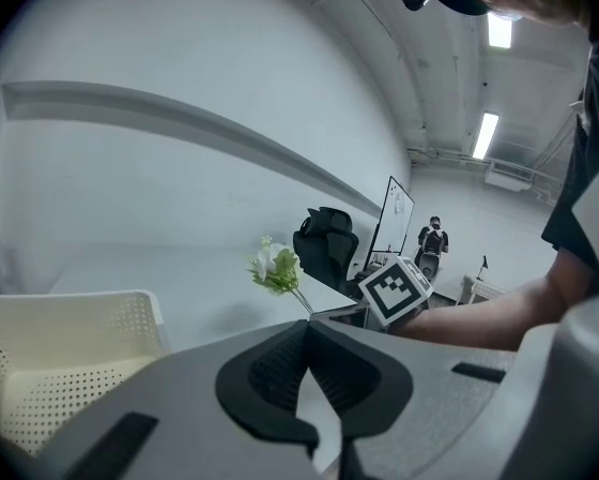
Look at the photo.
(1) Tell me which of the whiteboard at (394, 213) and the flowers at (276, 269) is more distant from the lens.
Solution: The whiteboard
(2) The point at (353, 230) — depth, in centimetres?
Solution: 226.9 cm
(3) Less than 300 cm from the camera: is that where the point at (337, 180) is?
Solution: Yes
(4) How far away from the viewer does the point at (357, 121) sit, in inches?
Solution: 59.6 in
